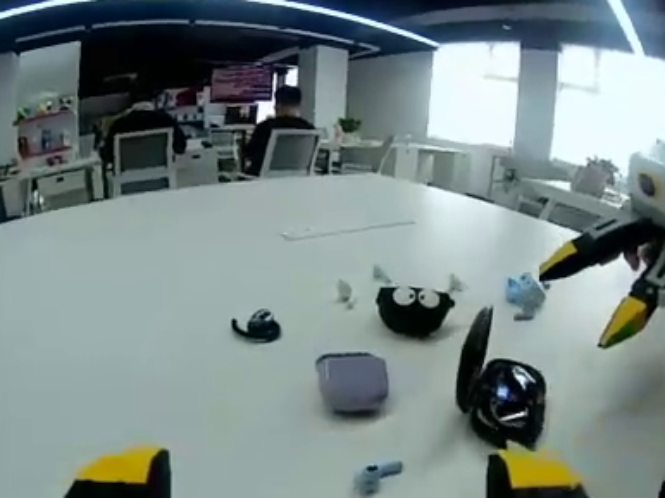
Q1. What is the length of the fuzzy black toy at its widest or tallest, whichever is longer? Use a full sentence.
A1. At full length, the fuzzy black toy measures close to 6.7 centimeters.

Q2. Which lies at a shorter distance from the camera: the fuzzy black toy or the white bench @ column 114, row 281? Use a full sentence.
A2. In this photo, of the fuzzy black toy and the white bench, the one closer to the camera is the fuzzy black toy.

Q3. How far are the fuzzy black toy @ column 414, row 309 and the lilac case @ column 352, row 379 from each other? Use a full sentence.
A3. The direct distance between the fuzzy black toy and the lilac case @ column 352, row 379 works out to 11.7 centimeters.

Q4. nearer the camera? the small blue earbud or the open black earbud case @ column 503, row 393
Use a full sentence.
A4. Between the open black earbud case @ column 503, row 393 and the small blue earbud, the nearer to the camera turns out to be the small blue earbud.

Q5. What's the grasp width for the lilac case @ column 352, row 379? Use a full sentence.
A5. From the image, the width of the lilac case @ column 352, row 379 is estimated at 4.7 centimeters.

